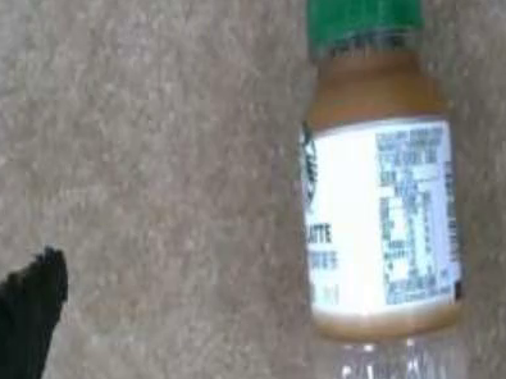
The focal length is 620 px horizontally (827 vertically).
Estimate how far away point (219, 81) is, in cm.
25.5
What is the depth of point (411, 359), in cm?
21.8
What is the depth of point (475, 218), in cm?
24.0
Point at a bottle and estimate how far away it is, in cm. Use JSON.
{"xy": [375, 131], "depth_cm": 21.3}
